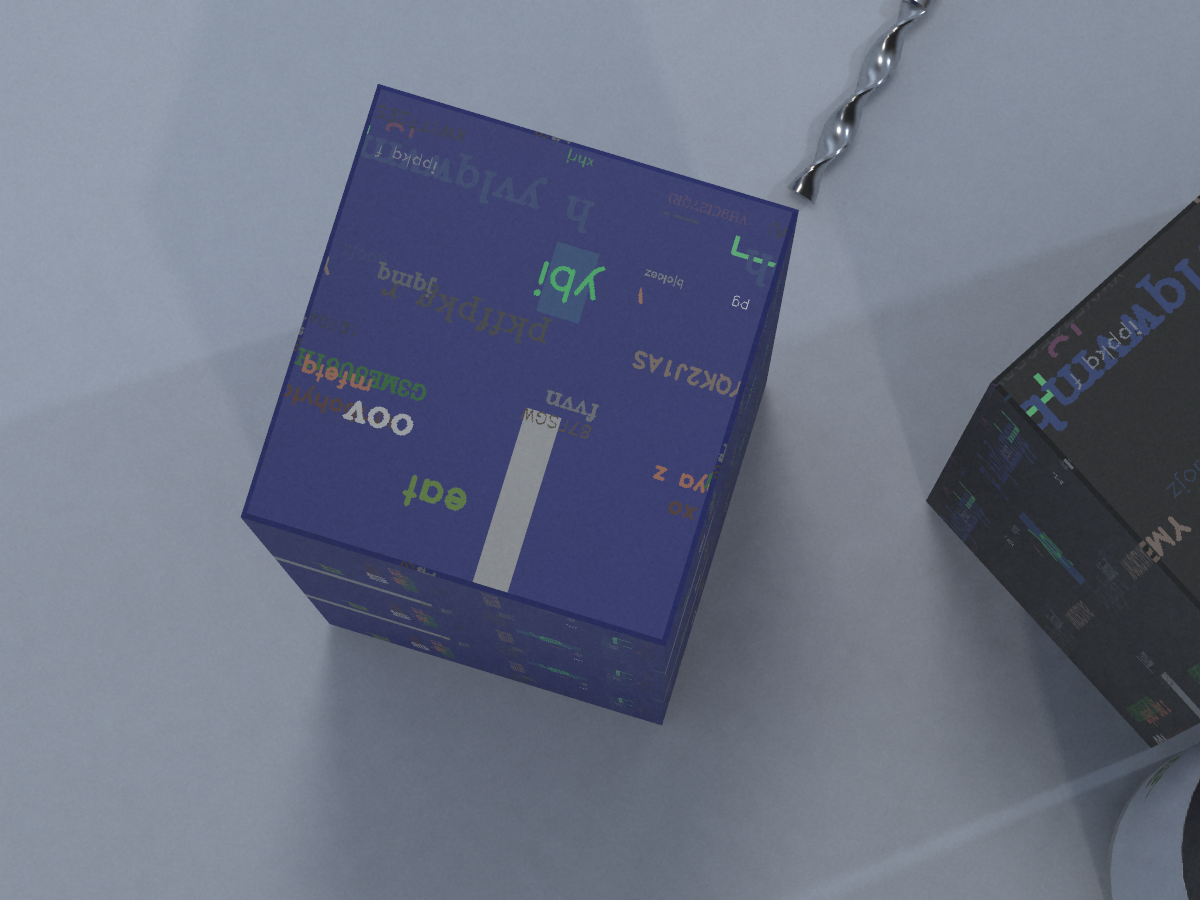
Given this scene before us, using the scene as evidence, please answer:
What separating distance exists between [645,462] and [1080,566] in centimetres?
12.0

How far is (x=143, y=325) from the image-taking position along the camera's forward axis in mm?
897

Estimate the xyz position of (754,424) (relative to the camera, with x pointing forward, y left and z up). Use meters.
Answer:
(0.894, -0.030, 0.005)

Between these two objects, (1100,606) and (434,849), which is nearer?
(1100,606)

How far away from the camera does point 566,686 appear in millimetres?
857

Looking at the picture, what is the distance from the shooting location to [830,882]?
0.883 metres

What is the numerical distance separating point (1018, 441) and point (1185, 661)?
0.054 meters

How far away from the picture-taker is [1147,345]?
721mm

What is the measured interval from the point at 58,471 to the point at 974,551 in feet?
0.578

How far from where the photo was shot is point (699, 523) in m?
0.694

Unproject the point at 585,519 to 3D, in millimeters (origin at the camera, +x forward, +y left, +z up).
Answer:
(694, 2, -10)

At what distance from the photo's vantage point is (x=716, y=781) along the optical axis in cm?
88.5

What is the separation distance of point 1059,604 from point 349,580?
0.151m

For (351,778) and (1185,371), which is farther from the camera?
(351,778)

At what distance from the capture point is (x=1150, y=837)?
80.4 centimetres

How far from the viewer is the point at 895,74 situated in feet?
2.957

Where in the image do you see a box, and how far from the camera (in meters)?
[521,401], 0.696 meters

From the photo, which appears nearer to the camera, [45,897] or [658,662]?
[658,662]
